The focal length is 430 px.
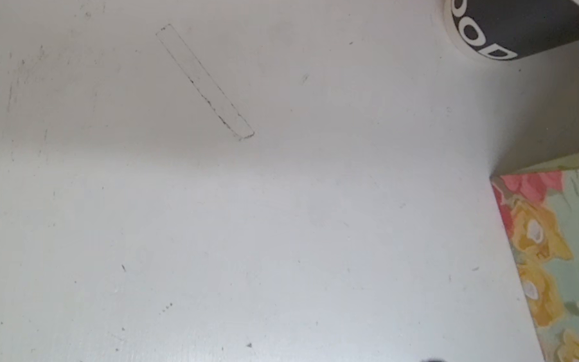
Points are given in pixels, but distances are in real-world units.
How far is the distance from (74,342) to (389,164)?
0.225 metres

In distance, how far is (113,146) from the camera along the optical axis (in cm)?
26.0

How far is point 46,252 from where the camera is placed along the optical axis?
0.248m

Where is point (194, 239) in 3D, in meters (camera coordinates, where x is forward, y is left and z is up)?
(0.269, 0.062, -0.034)

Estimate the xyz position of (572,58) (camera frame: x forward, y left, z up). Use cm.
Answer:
(33.2, -18.7, 8.0)

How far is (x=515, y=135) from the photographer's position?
1.049 feet

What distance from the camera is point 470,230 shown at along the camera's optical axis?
31.0 cm

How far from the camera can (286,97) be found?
0.287 metres

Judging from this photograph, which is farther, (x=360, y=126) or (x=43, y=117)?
(x=360, y=126)

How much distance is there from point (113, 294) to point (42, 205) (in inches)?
2.73

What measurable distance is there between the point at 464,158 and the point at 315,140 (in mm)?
99

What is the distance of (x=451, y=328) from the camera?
0.304 meters

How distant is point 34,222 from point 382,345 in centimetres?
23.0

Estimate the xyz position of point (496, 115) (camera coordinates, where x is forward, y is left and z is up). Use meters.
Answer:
(0.318, -0.133, 0.043)

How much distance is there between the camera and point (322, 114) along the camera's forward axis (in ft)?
0.956

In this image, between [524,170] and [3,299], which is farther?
[524,170]

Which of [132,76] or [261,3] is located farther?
[261,3]

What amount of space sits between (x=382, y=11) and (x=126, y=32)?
17.5 centimetres

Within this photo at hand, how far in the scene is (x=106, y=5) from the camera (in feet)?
0.860

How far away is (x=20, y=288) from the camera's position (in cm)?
24.4

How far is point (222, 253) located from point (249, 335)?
0.049 metres
